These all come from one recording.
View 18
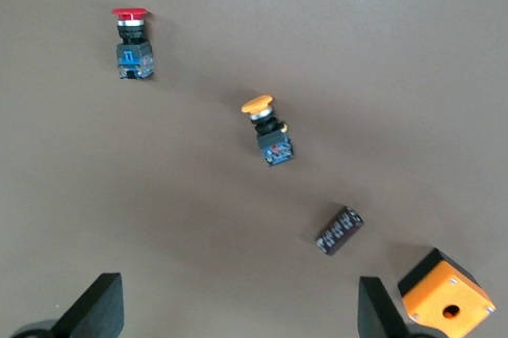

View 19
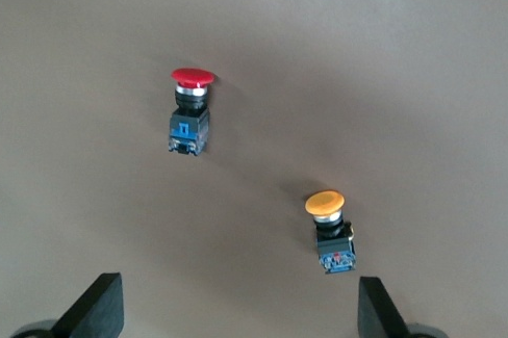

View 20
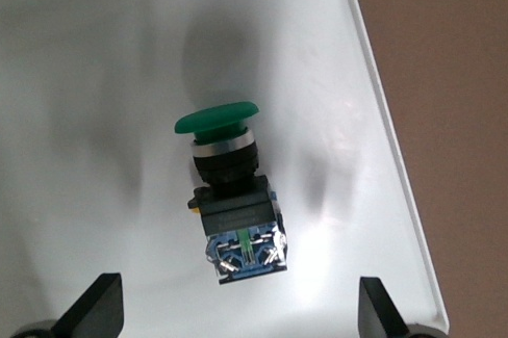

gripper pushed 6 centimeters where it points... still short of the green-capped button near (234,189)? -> no
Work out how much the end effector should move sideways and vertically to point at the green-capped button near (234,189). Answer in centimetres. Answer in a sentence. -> The alignment correction needed for the green-capped button near (234,189) in the gripper's frame is 0.6 centimeters left and 3.4 centimeters up.
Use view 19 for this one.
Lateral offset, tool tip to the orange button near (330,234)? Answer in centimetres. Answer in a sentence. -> I need to move sideways to line up with the orange button near (330,234), and the move is 7.2 centimeters right.
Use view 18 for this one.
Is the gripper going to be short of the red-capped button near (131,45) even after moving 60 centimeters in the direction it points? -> no
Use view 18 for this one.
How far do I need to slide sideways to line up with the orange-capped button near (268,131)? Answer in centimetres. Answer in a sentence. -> The off-center distance of the orange-capped button near (268,131) from the gripper centerline is 1.2 centimeters right.
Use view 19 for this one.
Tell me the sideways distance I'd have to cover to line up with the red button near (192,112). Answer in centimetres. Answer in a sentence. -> The arm's lateral step to align the jaws with the red button near (192,112) is 6.1 centimeters left.
